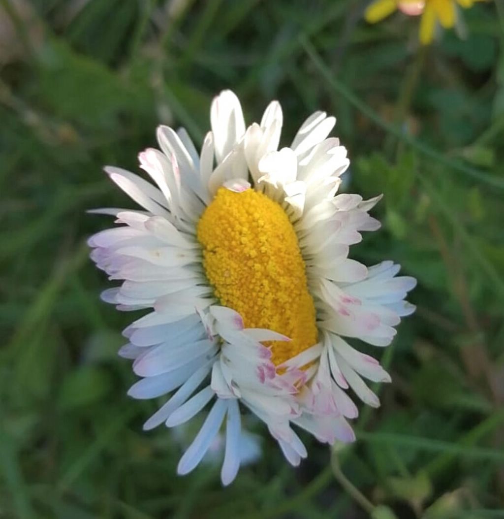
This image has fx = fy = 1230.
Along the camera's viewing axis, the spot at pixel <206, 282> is 101 mm out.
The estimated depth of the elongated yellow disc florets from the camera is 98 mm.
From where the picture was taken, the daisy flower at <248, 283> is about 98 mm away.
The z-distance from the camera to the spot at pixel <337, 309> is 96 mm.
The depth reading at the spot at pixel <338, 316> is 98 mm.
